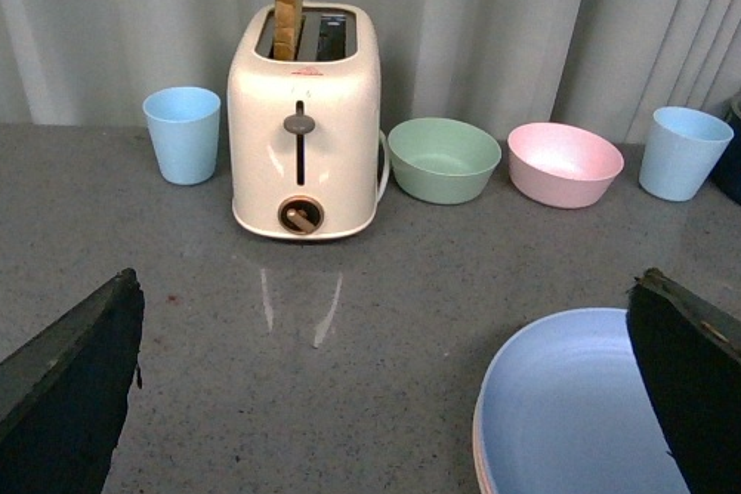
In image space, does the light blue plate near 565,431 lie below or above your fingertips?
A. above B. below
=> B
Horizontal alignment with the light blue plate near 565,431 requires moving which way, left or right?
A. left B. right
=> B
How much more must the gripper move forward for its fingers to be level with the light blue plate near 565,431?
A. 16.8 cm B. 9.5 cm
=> A
